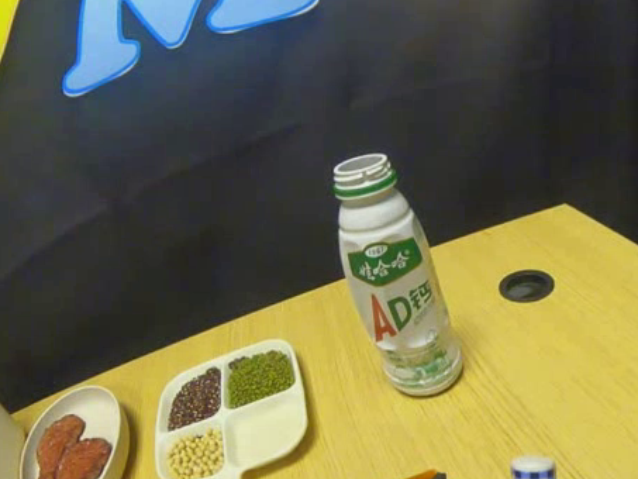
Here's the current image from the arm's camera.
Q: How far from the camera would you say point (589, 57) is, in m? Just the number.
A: 0.615
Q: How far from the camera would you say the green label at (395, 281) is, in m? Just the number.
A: 0.286
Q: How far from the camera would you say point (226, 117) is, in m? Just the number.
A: 0.587
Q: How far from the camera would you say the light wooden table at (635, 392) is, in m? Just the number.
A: 0.249
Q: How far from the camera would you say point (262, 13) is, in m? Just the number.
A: 0.556
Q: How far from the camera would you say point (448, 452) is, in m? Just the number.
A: 0.275
